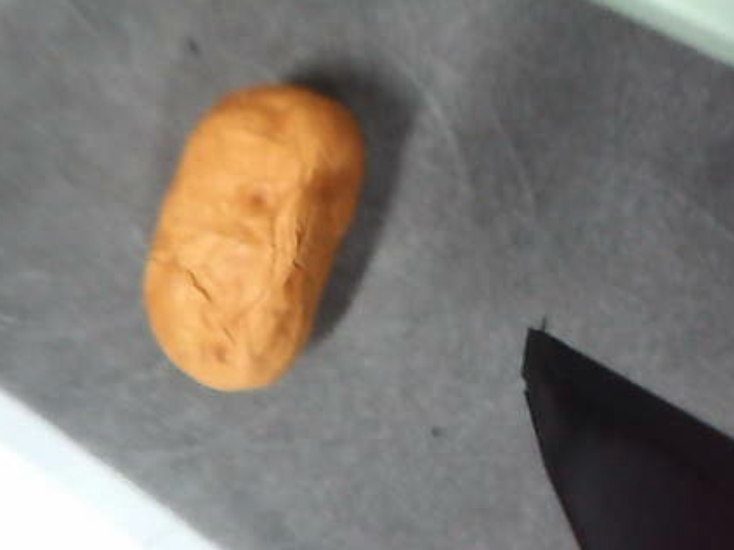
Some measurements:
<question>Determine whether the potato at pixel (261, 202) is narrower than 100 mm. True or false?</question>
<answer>true</answer>
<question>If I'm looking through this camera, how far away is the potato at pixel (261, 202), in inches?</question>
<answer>~8.3 in</answer>
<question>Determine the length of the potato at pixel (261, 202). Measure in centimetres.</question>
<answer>~8.6 cm</answer>
